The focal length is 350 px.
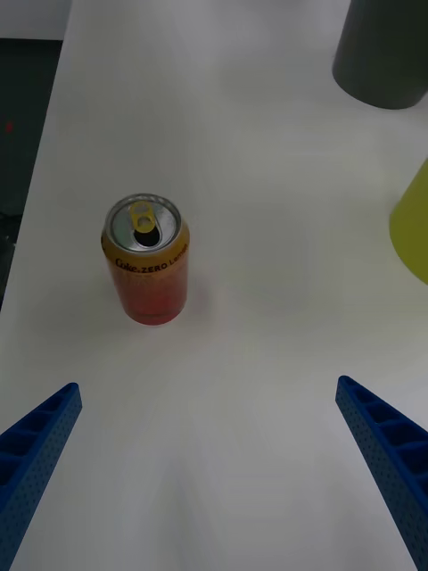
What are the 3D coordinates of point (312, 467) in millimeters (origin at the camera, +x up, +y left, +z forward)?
(-153, -87, 297)

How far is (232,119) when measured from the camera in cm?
49.8

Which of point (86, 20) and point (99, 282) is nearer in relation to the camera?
point (99, 282)

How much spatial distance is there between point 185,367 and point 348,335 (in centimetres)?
17.0

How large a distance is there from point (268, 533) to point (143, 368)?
167 mm

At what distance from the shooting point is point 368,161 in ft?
1.600

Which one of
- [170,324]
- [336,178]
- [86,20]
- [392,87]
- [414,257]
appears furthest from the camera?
[86,20]

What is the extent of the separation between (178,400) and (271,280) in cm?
15.9

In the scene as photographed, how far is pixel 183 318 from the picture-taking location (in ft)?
1.139

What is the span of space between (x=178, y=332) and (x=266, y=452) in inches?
5.20

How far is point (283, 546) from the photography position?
268 mm

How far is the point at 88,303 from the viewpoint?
1.123ft

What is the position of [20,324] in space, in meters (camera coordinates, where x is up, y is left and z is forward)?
(-0.034, 0.177, 0.326)

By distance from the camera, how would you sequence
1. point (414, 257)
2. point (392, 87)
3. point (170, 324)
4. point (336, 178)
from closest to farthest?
point (170, 324), point (414, 257), point (336, 178), point (392, 87)

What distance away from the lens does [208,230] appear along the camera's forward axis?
1.316 feet

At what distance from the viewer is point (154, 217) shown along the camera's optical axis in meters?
0.253

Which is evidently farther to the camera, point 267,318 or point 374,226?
point 374,226

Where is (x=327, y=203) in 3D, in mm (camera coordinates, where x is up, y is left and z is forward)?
(107, -148, 443)

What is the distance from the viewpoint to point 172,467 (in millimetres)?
285

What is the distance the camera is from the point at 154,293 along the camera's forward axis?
0.917ft

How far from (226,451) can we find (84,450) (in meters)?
0.116

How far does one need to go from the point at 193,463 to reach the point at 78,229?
263mm
